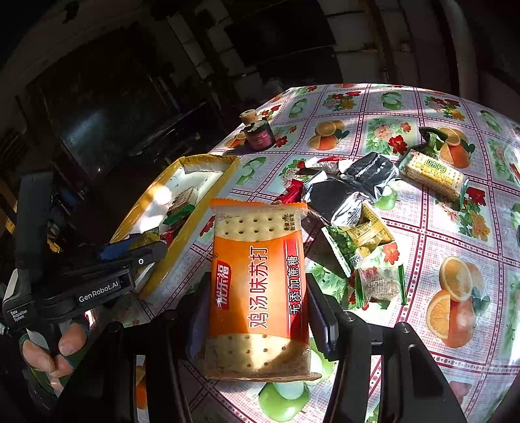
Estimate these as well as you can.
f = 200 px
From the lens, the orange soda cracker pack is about 10.2 cm away.
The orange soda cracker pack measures 5.1 cm across.
